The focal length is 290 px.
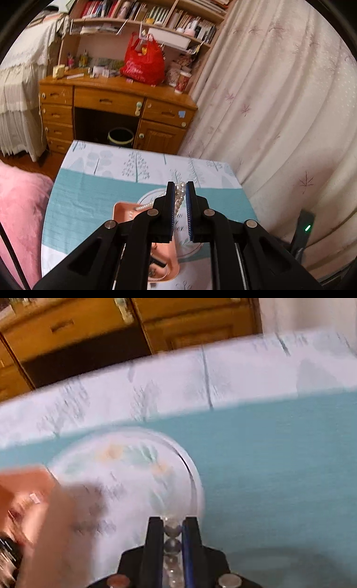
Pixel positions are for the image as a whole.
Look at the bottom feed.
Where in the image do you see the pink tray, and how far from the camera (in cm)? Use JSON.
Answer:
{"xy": [8, 497], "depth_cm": 30.2}

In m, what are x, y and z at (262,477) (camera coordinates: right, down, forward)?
(0.074, 0.030, 0.244)

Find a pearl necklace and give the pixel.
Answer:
[172, 547]

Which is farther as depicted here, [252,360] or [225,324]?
[225,324]

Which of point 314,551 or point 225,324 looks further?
point 225,324

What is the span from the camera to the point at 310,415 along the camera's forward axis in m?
0.275

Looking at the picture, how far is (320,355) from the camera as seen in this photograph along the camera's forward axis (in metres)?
0.339

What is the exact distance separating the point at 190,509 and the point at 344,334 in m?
0.345

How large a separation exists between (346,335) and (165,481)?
337mm

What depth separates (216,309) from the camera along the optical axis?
0.784m

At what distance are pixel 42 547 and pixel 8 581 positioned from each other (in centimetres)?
5.9

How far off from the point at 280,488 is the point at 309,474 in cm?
3.1

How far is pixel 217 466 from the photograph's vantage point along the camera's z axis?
26.5 centimetres

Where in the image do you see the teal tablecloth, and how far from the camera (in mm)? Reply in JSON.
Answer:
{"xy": [311, 493], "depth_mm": 220}

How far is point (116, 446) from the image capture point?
1.046 feet

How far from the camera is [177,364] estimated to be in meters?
0.400

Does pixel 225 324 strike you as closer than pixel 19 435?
No

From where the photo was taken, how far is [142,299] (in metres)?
0.767

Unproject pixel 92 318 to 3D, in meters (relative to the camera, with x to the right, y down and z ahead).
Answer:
(-0.265, -0.390, 0.814)

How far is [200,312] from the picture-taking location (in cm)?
79.4
